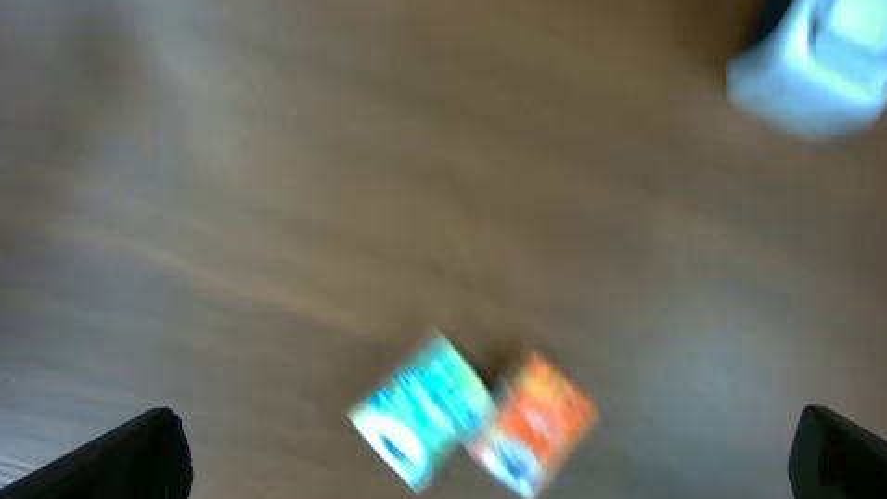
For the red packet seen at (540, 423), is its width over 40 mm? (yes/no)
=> Yes
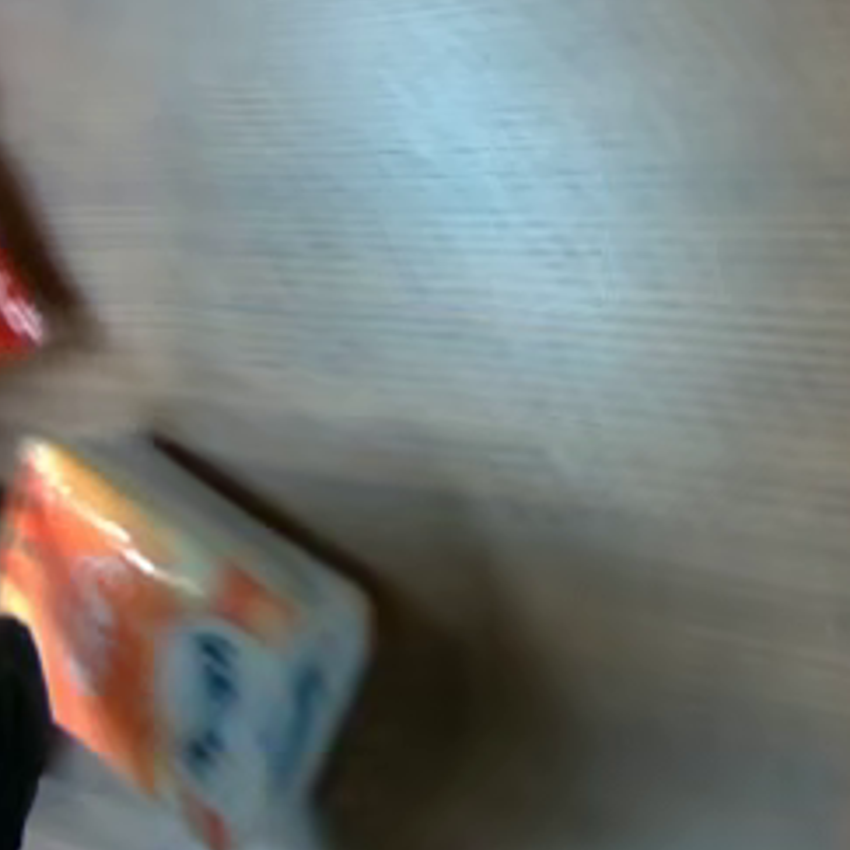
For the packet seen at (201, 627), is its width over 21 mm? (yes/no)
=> Yes
